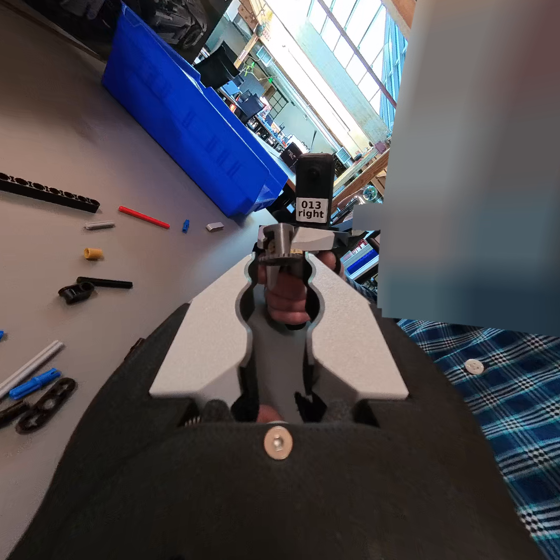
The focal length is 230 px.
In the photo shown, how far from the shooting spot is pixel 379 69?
16.385ft

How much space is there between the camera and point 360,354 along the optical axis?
7.3cm

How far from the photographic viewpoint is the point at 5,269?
0.123 m

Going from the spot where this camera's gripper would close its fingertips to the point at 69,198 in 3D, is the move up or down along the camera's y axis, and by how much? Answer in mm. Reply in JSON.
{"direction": "up", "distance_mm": 44}

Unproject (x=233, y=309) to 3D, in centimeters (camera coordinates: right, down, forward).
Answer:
(-1.8, 1.1, 9.0)

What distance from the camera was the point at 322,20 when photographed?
4978 mm

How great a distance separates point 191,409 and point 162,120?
1.390ft

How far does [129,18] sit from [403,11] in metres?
4.381

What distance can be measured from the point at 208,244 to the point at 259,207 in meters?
0.180

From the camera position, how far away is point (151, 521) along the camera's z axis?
0.040 meters

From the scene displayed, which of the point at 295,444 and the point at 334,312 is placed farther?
the point at 334,312

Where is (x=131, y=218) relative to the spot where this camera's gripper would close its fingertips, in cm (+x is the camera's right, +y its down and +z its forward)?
(-13.8, -4.1, 6.7)

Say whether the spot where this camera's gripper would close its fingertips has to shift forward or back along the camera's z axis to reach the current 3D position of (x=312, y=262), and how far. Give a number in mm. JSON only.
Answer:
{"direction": "back", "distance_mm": 31}

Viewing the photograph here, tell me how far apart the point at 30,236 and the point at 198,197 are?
9.40 inches

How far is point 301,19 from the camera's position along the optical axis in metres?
4.810

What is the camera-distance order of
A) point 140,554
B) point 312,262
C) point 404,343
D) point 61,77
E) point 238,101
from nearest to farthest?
point 140,554
point 404,343
point 312,262
point 61,77
point 238,101

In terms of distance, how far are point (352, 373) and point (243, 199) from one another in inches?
13.74

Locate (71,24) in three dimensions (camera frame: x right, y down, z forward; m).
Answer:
(-0.328, -0.402, 0.369)

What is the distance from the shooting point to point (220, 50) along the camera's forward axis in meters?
1.699

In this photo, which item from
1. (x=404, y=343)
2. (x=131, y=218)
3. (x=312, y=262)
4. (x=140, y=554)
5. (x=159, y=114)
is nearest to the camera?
(x=140, y=554)

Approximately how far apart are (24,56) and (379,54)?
6.638m

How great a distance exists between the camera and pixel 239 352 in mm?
73

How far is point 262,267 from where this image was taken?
0.233 meters

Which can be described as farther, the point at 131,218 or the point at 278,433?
the point at 131,218

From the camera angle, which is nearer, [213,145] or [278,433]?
[278,433]

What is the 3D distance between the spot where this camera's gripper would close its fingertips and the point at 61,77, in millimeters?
367

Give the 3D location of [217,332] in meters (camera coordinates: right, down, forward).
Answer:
(-0.021, 0.018, 0.080)
